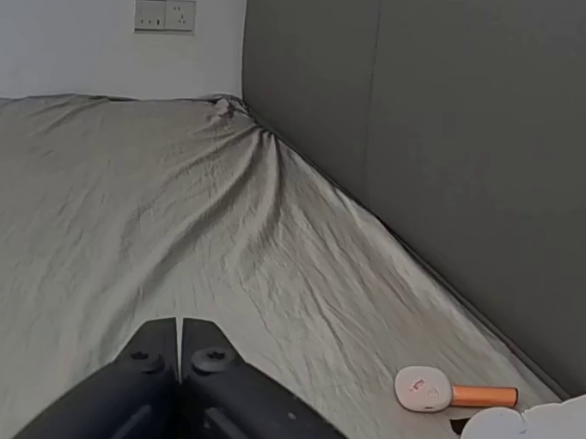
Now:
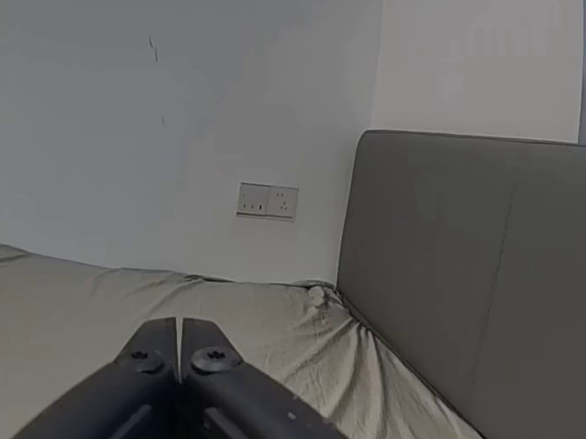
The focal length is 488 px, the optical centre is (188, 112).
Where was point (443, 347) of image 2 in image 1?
[336, 132]
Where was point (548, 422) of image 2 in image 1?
[441, 193]
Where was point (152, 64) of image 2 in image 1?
out of view
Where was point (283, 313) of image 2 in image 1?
[185, 121]
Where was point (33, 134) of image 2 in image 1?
out of view
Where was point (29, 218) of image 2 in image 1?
out of view
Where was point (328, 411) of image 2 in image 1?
[219, 197]
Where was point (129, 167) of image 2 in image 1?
out of view
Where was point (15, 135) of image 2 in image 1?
out of view
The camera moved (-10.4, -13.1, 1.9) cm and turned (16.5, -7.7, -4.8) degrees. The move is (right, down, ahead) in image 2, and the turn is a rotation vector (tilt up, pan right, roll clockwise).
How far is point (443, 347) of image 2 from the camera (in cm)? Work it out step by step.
Match in image 1: (336, 132)
Lens distortion: too large to triangulate
Estimated depth: about 75.9 cm
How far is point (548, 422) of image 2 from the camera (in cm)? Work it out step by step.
Match in image 1: (441, 193)
Lens distortion: too large to triangulate
Estimated depth: about 45.4 cm
